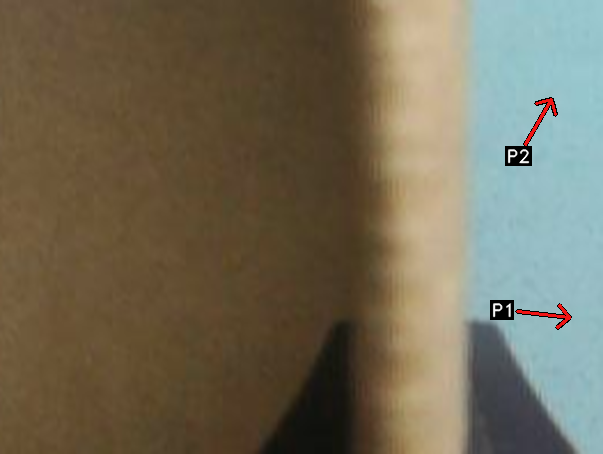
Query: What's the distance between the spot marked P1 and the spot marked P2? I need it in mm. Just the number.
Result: 85
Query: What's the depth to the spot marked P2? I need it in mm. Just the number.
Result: 434
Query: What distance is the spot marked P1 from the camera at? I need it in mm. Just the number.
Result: 417
